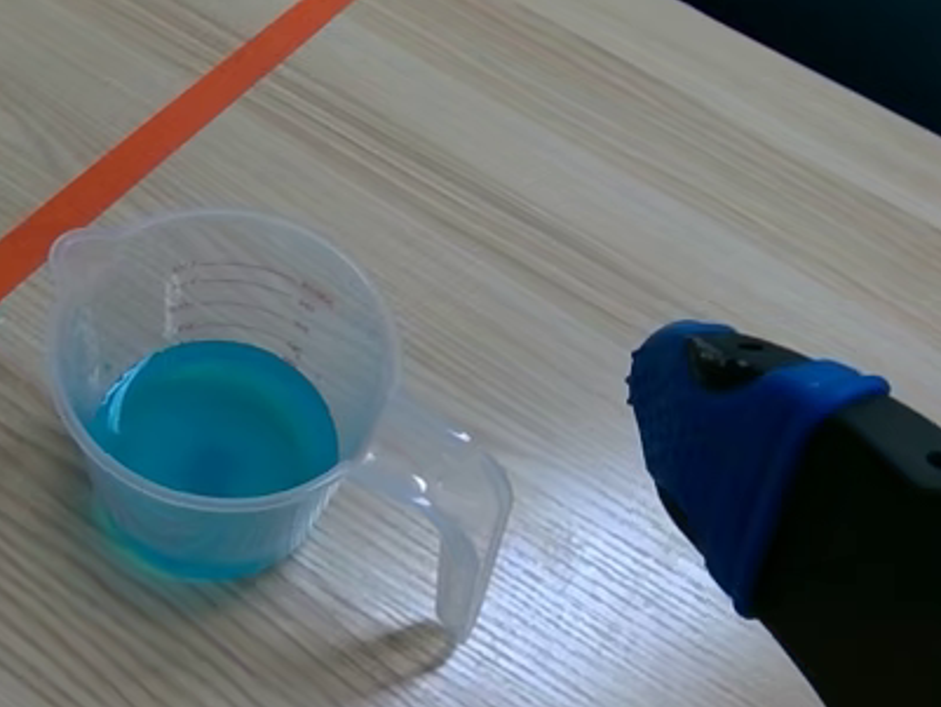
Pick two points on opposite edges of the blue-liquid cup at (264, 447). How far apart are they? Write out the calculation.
Real size ~ 10.6 cm
Opposite edges: (234, 576), (315, 235)
Apparent size = sqrt((315 - 234)**2 + (576 - 235)**2) = 350 px
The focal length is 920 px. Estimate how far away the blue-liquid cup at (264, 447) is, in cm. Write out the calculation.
Depth = focal length * real size / apparent size = 920 * 10.6 / 350 = 27.9 cm
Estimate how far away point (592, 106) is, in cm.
46.3
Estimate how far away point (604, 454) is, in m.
0.347
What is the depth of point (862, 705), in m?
0.080
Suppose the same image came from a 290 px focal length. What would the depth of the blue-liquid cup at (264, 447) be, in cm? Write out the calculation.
Depth = focal length * real size / apparent size = 290 * 10.6 / 350 = 8.8 cm
